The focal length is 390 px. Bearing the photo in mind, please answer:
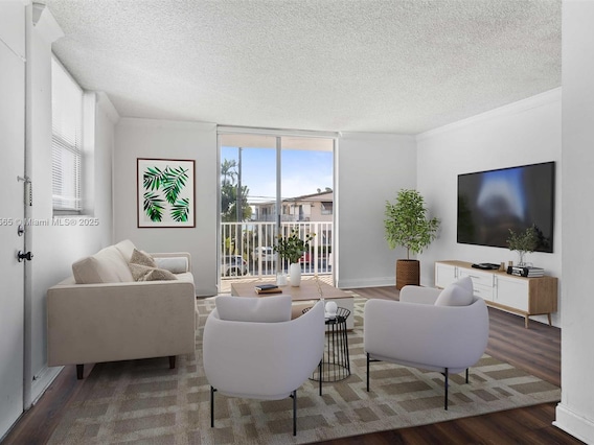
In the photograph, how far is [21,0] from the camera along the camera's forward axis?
2392mm

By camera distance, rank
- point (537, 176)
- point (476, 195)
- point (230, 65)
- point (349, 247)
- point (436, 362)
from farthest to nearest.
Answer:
point (349, 247) → point (476, 195) → point (537, 176) → point (230, 65) → point (436, 362)

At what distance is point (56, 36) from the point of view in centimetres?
294

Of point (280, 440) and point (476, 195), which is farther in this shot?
point (476, 195)

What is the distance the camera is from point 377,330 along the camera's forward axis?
2626 mm

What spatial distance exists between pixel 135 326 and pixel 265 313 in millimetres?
1225

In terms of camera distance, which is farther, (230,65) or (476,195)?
(476,195)

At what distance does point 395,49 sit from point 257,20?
3.87 feet

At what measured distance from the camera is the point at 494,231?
16.6ft

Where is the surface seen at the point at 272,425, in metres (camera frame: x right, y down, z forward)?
(-0.14, 1.16, 2.24)

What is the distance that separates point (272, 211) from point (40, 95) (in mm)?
4113

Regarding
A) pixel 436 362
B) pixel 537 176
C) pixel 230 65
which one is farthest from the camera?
pixel 537 176

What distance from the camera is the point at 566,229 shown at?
223cm

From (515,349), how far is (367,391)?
1.70m

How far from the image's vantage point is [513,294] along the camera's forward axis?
426 cm

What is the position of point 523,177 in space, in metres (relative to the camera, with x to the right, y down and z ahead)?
(2.67, -0.54, 4.63)

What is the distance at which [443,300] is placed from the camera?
100.0 inches

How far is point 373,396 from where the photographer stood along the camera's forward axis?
259cm

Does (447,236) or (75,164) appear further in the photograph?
(447,236)

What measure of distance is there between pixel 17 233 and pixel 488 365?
3.47 meters

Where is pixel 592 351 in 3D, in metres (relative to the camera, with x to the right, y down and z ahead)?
(1.56, 0.68, 2.07)

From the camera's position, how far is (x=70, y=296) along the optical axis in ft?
8.96

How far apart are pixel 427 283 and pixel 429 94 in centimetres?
326
